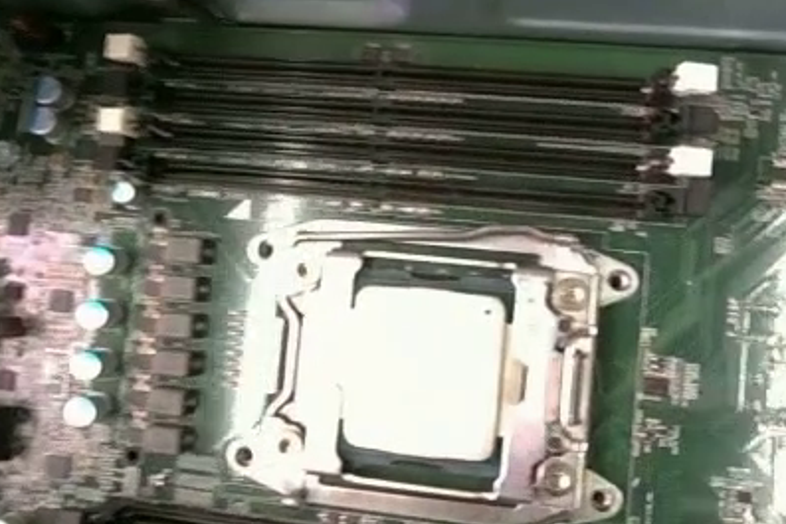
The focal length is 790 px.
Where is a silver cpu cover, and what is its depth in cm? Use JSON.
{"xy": [436, 349], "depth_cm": 19.9}
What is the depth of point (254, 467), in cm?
21.0
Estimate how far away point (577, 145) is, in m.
0.21
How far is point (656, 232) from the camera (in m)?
0.20
